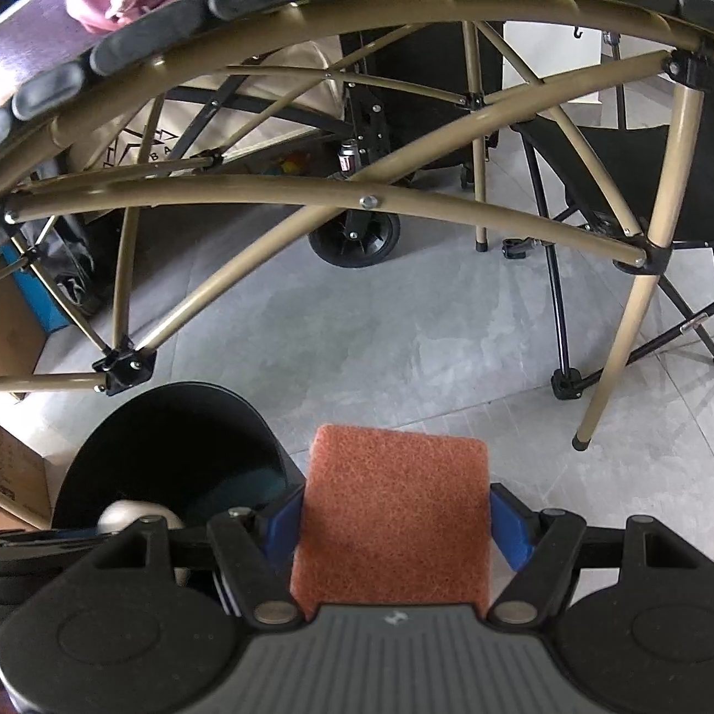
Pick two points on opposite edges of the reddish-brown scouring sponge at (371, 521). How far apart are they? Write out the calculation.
Physical size: about 6.1 cm
Endpoints: (302, 520), (489, 525)
Size in the image = sqrt((489 - 302)^2 + (525 - 520)^2) = 187 px
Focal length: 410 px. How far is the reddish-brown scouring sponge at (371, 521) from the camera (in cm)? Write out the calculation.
Depth = focal length * physical size / size in the image = 410 * 6.1 / 187 = 13.4 cm
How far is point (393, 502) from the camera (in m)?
0.129
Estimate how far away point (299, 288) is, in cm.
73.6
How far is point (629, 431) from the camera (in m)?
0.496
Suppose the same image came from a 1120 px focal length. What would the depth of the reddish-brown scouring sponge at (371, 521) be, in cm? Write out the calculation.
Depth = focal length * physical size / size in the image = 1120 * 6.1 / 187 = 36.5 cm
